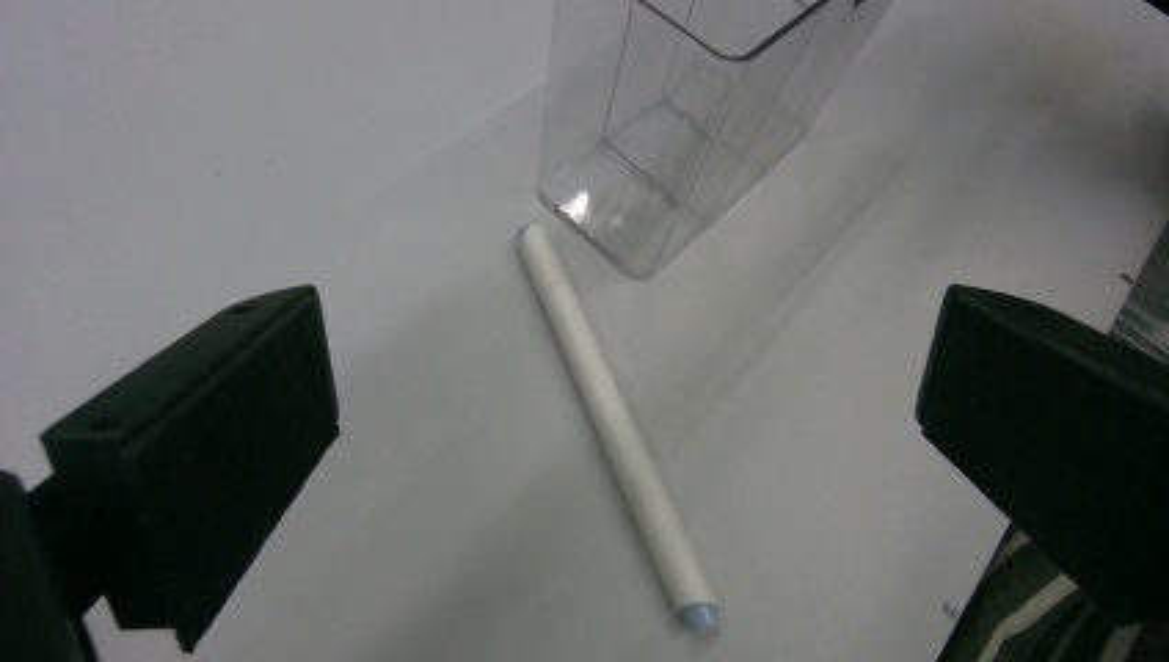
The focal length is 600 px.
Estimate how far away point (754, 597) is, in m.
0.185
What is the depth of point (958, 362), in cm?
8.2
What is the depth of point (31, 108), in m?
0.236
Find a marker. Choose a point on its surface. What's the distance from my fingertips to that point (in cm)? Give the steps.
Where the fingertips would meet: at (638, 341), depth ≈ 11.2 cm
Marker: at (635, 470), depth ≈ 18.8 cm
Ahead = object depth - fingertip depth = 18.8 - 11.2 = 7.6 cm
Right of the fingertips ≈ 0.6 cm
Down from the fingertips ≈ 4.2 cm
Straight-line distance = √(ahead² + right² + down²) = √(7.6² + 0.6² + 4.2²) = 8.7 cm
